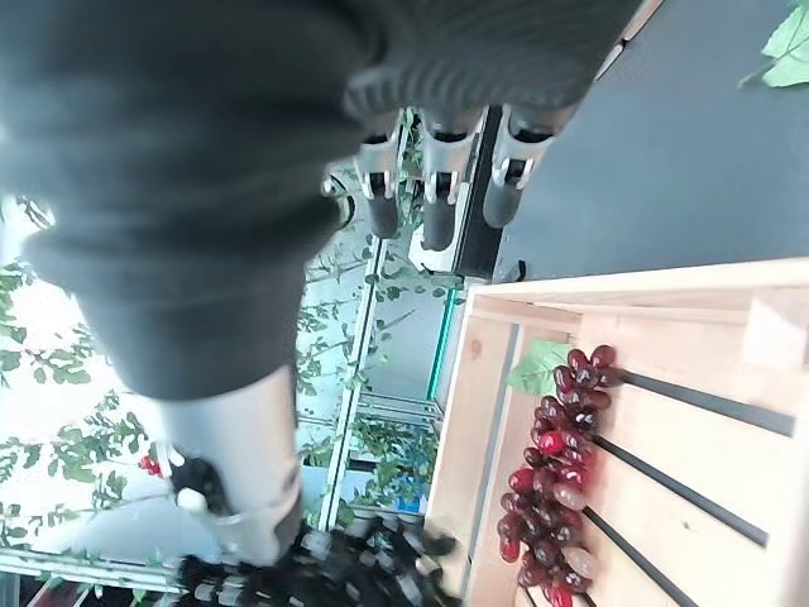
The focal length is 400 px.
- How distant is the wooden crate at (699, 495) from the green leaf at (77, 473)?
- 142.3 centimeters
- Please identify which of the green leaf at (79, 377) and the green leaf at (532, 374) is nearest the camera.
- the green leaf at (532, 374)
